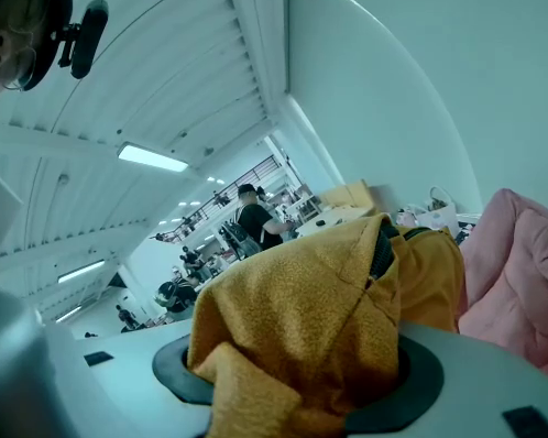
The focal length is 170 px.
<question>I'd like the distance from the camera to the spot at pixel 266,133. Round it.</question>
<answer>322 cm</answer>
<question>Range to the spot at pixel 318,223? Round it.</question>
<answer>194 cm</answer>
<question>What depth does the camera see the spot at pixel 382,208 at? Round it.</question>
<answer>166 cm</answer>
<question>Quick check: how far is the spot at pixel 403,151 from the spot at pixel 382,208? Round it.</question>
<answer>88 cm</answer>
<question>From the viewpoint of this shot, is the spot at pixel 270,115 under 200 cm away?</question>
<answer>no</answer>
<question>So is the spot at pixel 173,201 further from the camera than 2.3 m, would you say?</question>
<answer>yes</answer>
